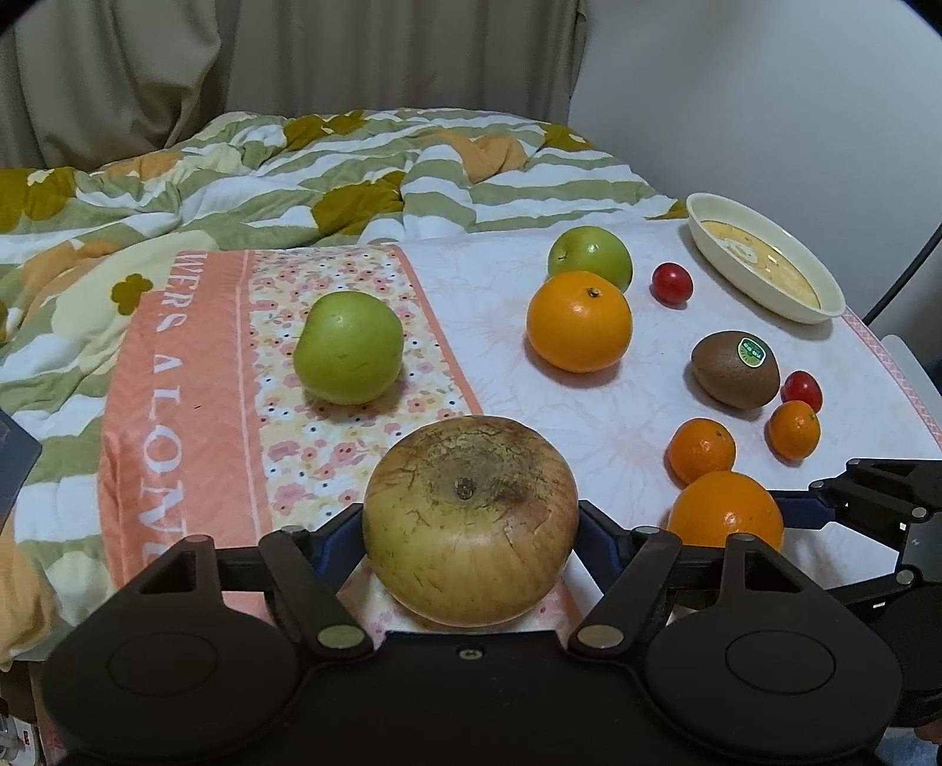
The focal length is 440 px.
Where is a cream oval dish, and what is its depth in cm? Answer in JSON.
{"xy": [765, 265], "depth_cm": 38.3}
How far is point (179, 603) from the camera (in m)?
0.061
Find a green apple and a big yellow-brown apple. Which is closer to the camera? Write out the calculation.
Green apple: pixel (348, 348), depth ≈ 18.3 cm
Big yellow-brown apple: pixel (469, 519), depth ≈ 11.7 cm
Compare the depths: 11.7 < 18.3
Answer: big yellow-brown apple
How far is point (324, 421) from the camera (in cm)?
20.4
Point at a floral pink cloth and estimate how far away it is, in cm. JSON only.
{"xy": [195, 412], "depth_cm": 18.9}
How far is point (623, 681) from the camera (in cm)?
5.2
